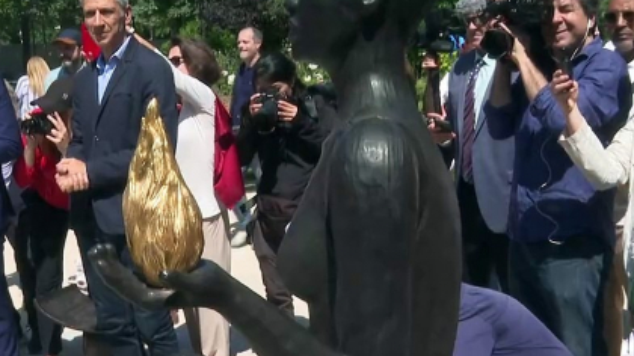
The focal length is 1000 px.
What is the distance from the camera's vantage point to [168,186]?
60.1 inches

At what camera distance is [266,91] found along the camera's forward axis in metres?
5.90

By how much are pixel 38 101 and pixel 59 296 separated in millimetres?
1208

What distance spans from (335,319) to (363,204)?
18cm

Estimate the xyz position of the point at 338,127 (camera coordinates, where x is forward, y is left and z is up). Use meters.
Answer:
(1.59, -0.03, 0.08)

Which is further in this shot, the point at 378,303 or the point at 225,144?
the point at 225,144

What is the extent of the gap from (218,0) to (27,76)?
2609 cm

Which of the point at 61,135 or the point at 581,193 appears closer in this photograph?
the point at 581,193

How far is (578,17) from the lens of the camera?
4.13 meters

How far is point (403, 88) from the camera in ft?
5.34

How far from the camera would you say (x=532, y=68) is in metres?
4.04

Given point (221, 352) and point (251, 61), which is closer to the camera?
point (221, 352)

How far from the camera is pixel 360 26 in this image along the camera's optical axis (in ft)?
5.19

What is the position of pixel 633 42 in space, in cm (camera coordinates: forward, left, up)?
(515, -159, 68)

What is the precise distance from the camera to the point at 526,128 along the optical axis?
13.3 ft

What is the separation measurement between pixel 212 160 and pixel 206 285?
4044mm

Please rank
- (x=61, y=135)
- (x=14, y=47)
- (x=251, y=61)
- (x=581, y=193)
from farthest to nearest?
(x=14, y=47)
(x=251, y=61)
(x=61, y=135)
(x=581, y=193)

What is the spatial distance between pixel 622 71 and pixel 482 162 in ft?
2.56

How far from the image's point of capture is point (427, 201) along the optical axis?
5.03 feet

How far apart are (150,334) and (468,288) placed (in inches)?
68.6

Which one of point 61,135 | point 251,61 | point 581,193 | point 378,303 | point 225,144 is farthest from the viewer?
point 251,61

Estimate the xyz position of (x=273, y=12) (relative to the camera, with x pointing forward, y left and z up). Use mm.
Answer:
(28519, 1226, 4707)

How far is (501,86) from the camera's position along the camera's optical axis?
14.1ft
